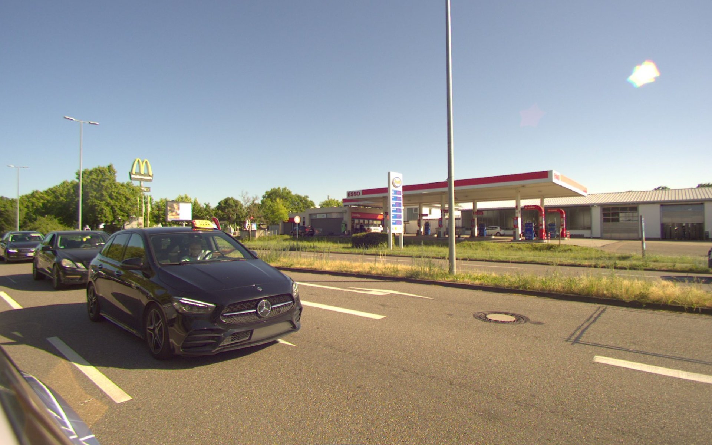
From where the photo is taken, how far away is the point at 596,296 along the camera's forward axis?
7148mm

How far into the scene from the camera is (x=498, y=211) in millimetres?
56517

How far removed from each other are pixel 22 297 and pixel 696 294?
1360 centimetres

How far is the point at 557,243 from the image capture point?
3346cm

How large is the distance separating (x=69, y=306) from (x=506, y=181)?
3280 cm

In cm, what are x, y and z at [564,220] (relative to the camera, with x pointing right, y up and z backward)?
(2368, 12, -4087)

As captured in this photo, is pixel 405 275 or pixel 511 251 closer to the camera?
pixel 405 275

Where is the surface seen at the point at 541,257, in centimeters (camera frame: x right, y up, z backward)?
(1182, -218, -2293)

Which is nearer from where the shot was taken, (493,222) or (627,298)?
(627,298)

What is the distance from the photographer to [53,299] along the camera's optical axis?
8063 mm

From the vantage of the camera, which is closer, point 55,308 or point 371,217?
point 55,308

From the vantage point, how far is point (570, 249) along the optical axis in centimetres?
2635

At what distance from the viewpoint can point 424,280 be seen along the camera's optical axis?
31.4 ft

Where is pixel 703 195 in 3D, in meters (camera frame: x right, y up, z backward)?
(40.89, 2.83, -42.83)

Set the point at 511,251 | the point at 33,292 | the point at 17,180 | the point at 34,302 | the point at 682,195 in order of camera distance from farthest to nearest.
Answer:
the point at 17,180, the point at 682,195, the point at 511,251, the point at 33,292, the point at 34,302

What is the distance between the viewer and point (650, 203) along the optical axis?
44734mm

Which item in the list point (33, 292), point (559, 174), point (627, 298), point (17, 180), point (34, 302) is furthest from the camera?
point (17, 180)

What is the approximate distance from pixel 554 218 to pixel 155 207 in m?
73.3

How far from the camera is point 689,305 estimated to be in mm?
6245

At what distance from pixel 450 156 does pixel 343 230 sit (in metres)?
44.2

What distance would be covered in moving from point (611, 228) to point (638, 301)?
49605 millimetres

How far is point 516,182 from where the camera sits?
32590 mm

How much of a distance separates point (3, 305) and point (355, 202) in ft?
154
